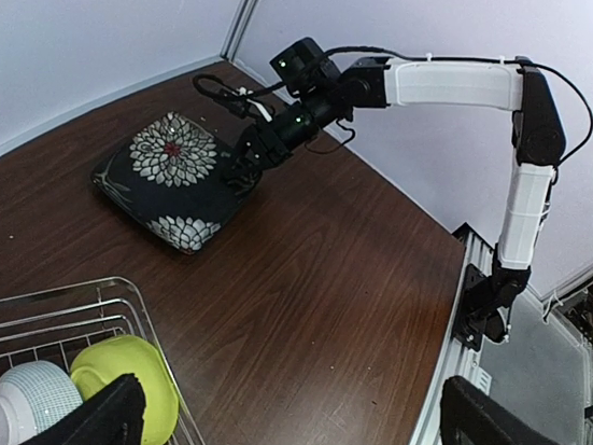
### Would tapping the rack near (55, 337) from the right move it closer to the middle of the image?
No

### If I add a logo on one half, which half makes it overlap the part of the lime-green bowl near (117, 356), right or left?
Left

### One statement says the lime-green bowl near (117, 356) is right of the image centre; another says it is left. Which should be accepted, the second or the first?
The second

